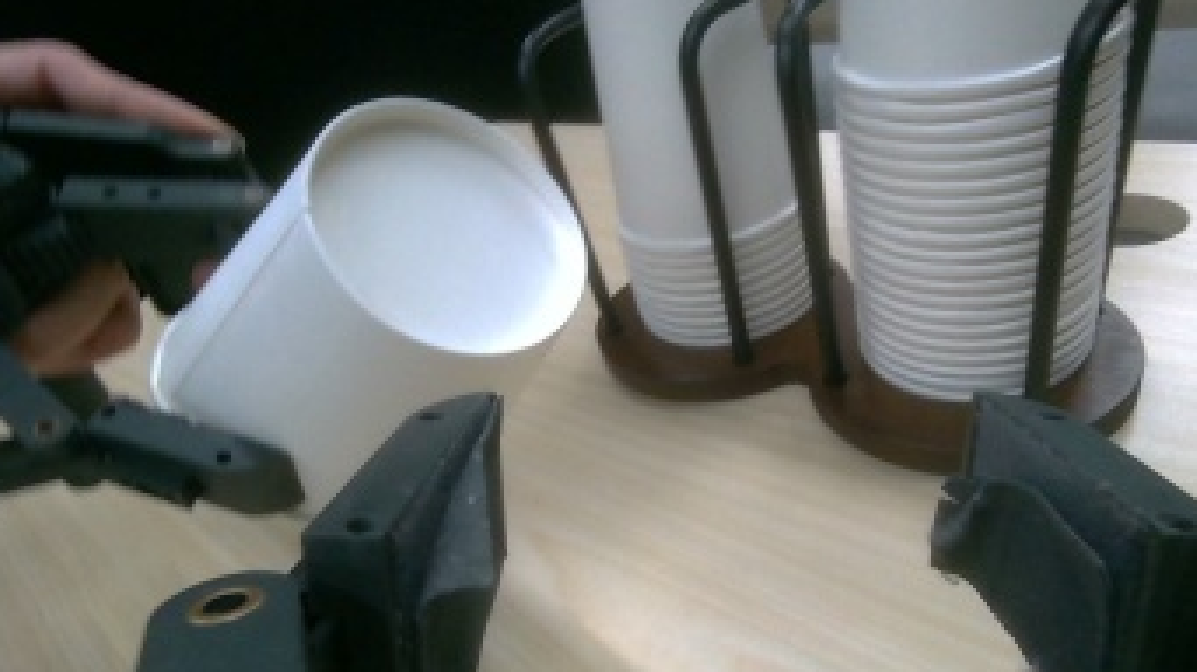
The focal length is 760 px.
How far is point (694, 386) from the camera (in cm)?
28.4
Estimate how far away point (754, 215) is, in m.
0.265
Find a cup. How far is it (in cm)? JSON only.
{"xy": [383, 271], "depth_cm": 12.8}
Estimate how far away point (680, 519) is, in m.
0.243
